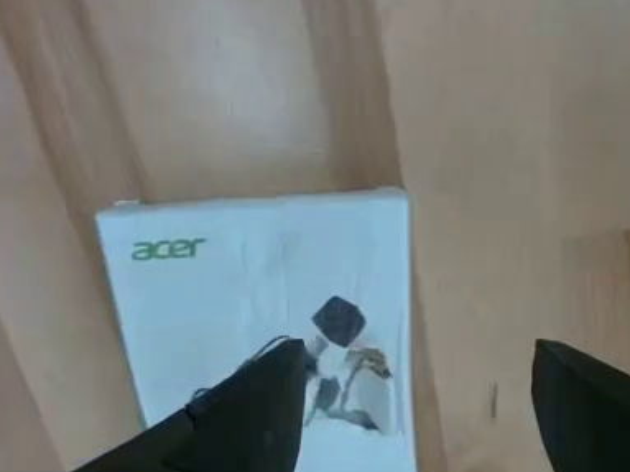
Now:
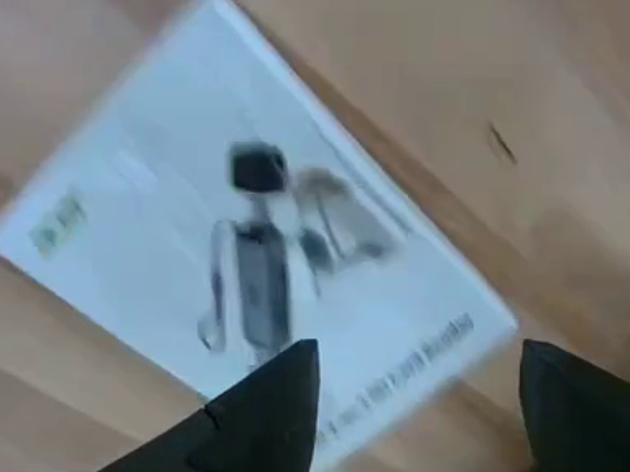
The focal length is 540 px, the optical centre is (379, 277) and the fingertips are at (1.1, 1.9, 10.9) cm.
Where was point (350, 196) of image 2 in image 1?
[386, 382]
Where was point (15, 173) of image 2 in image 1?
[160, 183]
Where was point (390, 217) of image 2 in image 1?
[396, 410]
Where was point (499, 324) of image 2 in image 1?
out of view
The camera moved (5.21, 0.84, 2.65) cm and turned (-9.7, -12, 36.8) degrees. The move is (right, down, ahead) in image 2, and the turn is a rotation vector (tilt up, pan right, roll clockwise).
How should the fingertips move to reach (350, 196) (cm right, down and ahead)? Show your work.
In image 1: (386, 382)
Lens distortion: small
Without the rotation = (386, 382) rotated by (9.7, 12, -36.8) degrees = (527, 236)
Disparity in x = 527 - 350 = 177 px
Pixels from centre = 527 - 379 = 148 px
Depth = (focal length × move right - pixels from centre × move ahead) / disparity = (540 × 5.21 - 148 × 2.65) / 177 = (2813.4 - 392.2) / 177 = 2421.2 / 177 = 13.7 cm
Right of the camera = (x - centre x) × depth / focal length = (350 - 379) × 13.7 / 540 = -0.7 cm
Down from the camera = (y - centre y) × depth / focal length = (196 - 277) × 13.7 / 540 = -2.1 cm
Offset = (right, down, depth) - fingertips = (-0.7, -2.1, 13.7) - (1.1, 1.9, 10.9) = (-1.8, -4.0, 2.8) cm
Is that point where the fingertips would close? no
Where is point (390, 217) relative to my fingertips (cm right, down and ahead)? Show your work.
In image 1: (396, 410)
Lens distortion: small
Without the rotation = (396, 410) rotated by (9.7, 12, -36.8) degrees = (553, 252)
Disparity in x = 553 - 390 = 163 px
Pixels from centre = 553 - 379 = 174 px
Depth = (focal length × move right - pixels from centre × move ahead) / disparity = (540 × 5.21 - 174 × 2.65) / 163 = (2813.4 - 461.1) / 163 = 2352.3 / 163 = 14.4 cm
Right of the camera = (x - centre x) × depth / focal length = (390 - 379) × 14.4 / 540 = 0.3 cm
Down from the camera = (y - centre y) × depth / focal length = (217 - 277) × 14.4 / 540 = -1.6 cm
Offset = (right, down, depth) - fingertips = (0.3, -1.6, 14.4) - (1.1, 1.9, 10.9) = (-0.8, -3.5, 3.5) cm
Is that point where the fingertips would close? no
